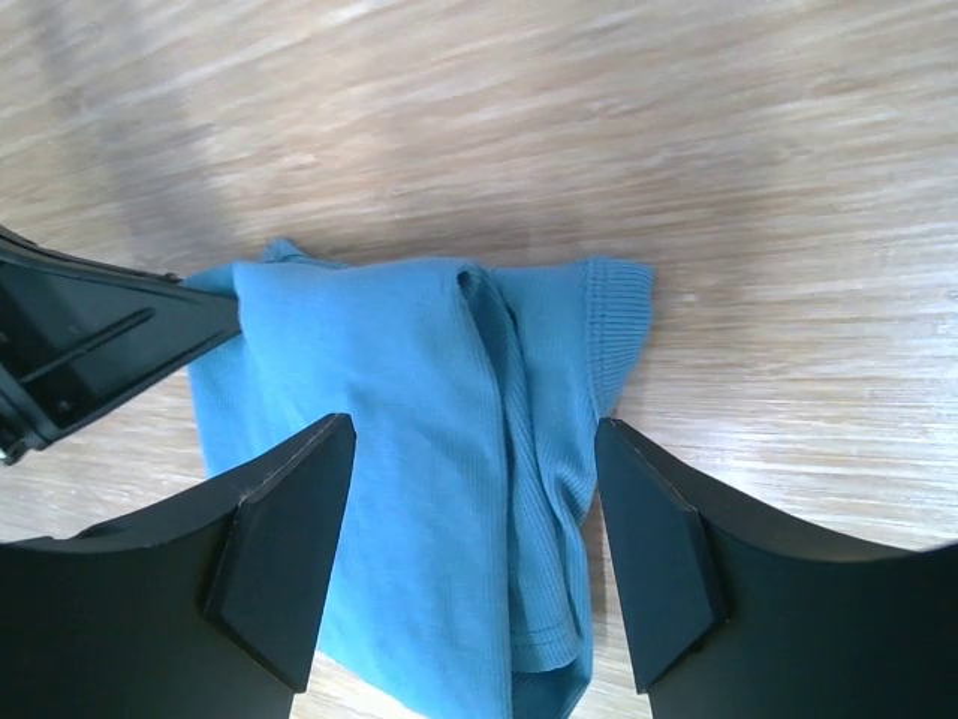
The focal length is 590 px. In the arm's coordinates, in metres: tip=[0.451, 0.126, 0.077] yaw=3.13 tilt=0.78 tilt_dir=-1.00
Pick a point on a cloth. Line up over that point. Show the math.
Cloth: at (476, 375)
Where the gripper would land: (534, 389)
Offset right in the picture ≈ -0.015 m
Offset up in the picture ≈ 0.005 m
Picture right, in the arm's axes = (cos(yaw), sin(yaw)) = (cos(3.13), sin(3.13)) = (-1.000, 0.012)
Picture up, in the arm's axes = (-sin(yaw), cos(yaw)) = (-0.012, -1.000)
Move = offset right × picture right + offset up × picture up = -0.015 × (-1.000, 0.012) + 0.005 × (-0.012, -1.000) = (0.015, -0.005) m
Target = tip + move = (0.451, 0.126) + (0.015, -0.005) = (0.466, 0.121) m
Distance to move = √(0.015² + (-0.005)²) = 0.016 m
Lined up before the move (within 0.02 m)? 0.016 < 0.02, so yes
